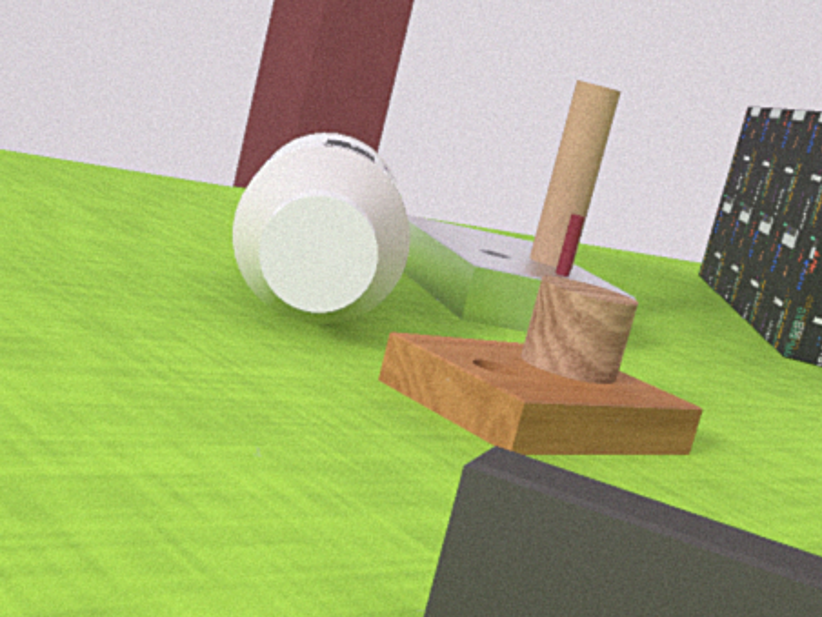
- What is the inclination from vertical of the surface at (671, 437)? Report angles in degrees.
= 0
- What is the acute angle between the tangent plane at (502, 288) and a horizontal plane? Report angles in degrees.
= 90
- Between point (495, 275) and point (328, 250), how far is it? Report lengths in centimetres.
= 11.1
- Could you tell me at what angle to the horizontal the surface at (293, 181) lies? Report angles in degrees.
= 46
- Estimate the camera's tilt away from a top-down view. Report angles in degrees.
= 80
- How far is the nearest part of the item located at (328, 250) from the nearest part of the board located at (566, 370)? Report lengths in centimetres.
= 1.9
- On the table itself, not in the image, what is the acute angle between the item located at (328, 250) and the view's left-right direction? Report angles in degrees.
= 88
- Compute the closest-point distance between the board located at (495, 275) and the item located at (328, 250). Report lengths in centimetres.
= 2.5
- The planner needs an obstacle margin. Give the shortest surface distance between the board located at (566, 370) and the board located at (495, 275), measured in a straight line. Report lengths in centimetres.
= 7.6
